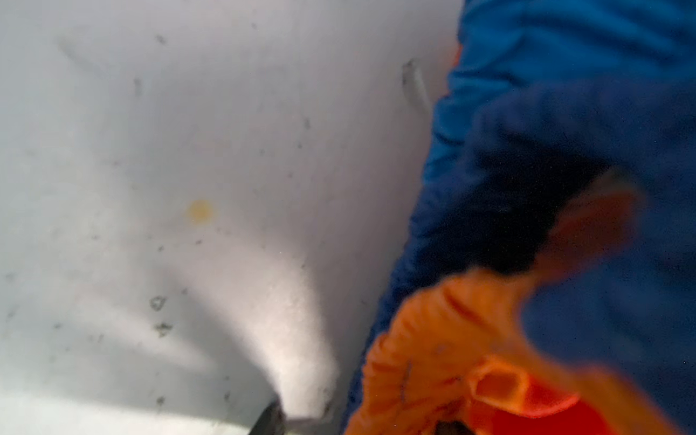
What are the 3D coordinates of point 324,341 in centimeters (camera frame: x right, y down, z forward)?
(-0.6, 2.9, 9.3)

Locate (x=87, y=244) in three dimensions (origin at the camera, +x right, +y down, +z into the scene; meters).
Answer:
(-0.046, 0.004, 0.066)

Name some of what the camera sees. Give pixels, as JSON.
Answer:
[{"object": "gathered orange waistband", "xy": [401, 359]}]

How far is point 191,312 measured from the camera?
7.8 cm

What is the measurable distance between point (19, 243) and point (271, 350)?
0.052 metres

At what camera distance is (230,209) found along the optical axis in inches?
2.76

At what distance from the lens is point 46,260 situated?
6.5cm

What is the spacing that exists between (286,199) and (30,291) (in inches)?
1.87

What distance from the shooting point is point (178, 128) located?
61 millimetres

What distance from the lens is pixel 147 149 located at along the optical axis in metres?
0.061

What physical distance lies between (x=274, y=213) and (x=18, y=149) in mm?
40

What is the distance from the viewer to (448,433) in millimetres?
79

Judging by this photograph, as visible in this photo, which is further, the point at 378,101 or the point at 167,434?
the point at 167,434

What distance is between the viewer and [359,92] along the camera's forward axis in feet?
0.216

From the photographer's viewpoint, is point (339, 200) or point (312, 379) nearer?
point (339, 200)

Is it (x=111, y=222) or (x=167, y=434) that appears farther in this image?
(x=167, y=434)

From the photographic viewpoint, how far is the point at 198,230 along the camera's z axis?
0.070 m

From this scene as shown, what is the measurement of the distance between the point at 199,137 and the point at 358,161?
0.030m
